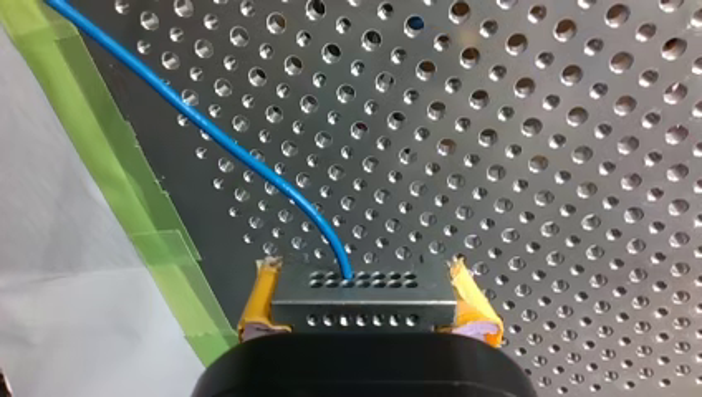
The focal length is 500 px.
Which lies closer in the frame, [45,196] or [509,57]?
[509,57]

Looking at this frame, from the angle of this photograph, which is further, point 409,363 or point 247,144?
point 247,144

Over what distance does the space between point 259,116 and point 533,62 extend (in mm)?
135

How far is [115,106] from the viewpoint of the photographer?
27.1cm

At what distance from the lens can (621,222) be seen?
0.841 ft

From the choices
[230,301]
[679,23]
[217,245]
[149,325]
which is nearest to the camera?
[679,23]

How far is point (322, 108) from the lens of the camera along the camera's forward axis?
0.250 metres

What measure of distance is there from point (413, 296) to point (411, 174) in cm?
16.4

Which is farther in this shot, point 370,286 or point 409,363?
point 370,286

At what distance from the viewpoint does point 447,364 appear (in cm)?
7.9

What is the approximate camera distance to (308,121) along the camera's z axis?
0.838 feet

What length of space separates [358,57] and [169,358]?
0.941ft

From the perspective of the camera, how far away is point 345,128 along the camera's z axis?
10.00 inches

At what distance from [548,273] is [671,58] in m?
0.125

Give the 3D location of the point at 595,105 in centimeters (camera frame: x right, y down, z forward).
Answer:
(10.9, -4.9, 22.6)

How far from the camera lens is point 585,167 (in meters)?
0.244

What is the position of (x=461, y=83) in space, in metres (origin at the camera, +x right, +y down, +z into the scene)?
(0.050, -0.060, 0.232)

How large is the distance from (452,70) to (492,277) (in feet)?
0.410

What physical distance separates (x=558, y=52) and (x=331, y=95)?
10.4 cm

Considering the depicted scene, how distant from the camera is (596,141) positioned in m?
0.235

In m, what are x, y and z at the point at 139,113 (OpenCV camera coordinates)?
(-0.115, -0.054, 0.271)

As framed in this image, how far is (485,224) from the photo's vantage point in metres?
0.275

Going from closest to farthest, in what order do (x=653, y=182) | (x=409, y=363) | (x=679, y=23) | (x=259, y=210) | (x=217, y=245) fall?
(x=409, y=363)
(x=679, y=23)
(x=653, y=182)
(x=259, y=210)
(x=217, y=245)
